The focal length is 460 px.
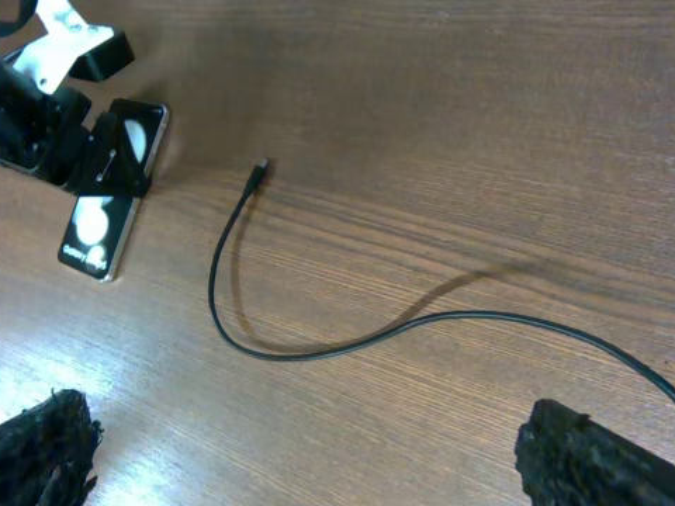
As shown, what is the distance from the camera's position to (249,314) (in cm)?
34.3

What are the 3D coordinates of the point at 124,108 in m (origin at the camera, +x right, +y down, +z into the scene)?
(-0.197, -0.133, 0.410)

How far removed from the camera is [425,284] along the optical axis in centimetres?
30.4

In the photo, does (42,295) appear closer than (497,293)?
No

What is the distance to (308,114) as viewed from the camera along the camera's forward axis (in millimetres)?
355

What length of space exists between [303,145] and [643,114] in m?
0.22

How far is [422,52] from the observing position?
334mm

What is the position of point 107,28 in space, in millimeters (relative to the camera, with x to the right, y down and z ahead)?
(-175, -171, 335)

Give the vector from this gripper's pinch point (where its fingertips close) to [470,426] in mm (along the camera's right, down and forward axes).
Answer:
(86, 71, 187)

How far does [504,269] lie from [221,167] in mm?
231

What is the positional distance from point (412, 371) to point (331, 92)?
0.706 feet

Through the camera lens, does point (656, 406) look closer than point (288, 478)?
Yes

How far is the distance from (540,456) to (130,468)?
359mm

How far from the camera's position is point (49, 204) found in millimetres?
434

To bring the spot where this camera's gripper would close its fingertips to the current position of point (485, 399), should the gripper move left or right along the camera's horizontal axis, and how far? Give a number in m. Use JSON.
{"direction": "right", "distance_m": 0.095}

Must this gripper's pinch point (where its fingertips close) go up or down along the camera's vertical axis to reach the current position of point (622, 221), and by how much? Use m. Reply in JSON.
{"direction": "up", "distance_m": 0.053}

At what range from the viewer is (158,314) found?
0.37 metres

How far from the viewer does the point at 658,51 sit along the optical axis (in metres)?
0.28

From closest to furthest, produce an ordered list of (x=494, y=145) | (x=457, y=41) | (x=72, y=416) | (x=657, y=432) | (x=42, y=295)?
(x=72, y=416) < (x=657, y=432) < (x=494, y=145) < (x=457, y=41) < (x=42, y=295)

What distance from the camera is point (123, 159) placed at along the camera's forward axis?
1.158ft

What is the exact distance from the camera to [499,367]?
0.925ft

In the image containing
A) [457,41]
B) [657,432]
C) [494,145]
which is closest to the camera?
[657,432]

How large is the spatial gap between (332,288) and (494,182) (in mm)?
129

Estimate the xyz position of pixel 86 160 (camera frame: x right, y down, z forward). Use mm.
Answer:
(-185, -68, 324)

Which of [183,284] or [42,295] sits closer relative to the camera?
[183,284]

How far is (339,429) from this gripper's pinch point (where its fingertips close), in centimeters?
22.8

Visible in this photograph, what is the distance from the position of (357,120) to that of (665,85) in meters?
0.19
